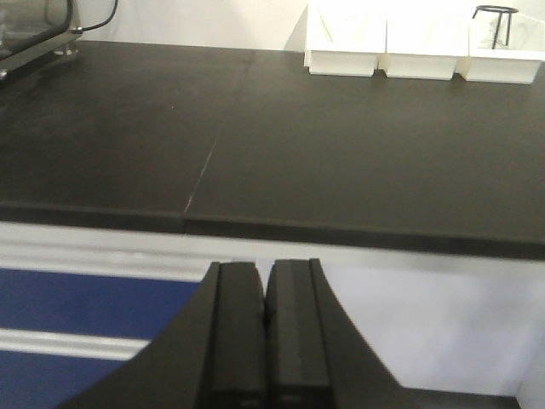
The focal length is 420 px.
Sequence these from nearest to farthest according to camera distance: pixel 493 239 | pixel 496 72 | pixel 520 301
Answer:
pixel 493 239, pixel 496 72, pixel 520 301

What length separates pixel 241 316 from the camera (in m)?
0.096

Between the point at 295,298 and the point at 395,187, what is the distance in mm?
407

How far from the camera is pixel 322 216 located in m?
0.429

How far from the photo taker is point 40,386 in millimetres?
614

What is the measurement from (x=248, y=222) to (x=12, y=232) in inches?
10.15

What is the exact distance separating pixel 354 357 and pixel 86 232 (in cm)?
42.2

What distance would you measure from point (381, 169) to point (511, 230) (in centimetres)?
15.4

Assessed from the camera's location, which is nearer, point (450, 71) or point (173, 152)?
point (173, 152)

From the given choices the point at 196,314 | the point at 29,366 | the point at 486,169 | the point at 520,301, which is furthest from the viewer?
the point at 520,301

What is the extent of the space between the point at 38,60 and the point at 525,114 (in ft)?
2.912

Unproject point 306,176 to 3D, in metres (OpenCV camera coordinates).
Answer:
(0.050, -0.012, 0.497)

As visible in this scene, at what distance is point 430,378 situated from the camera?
1055mm

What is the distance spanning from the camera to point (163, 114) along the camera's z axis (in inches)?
25.82

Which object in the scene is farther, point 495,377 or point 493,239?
point 495,377

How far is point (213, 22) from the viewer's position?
1.039 m

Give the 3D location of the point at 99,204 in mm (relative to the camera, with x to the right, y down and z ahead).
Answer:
(-170, 18, 437)

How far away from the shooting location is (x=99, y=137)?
577 mm

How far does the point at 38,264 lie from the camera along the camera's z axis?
19.59 inches

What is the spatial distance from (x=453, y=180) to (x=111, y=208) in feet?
1.264

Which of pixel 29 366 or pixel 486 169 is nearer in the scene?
pixel 486 169

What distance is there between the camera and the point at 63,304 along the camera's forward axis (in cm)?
52.9

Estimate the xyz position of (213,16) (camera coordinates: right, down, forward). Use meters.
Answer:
(-0.123, -0.416, 1.033)
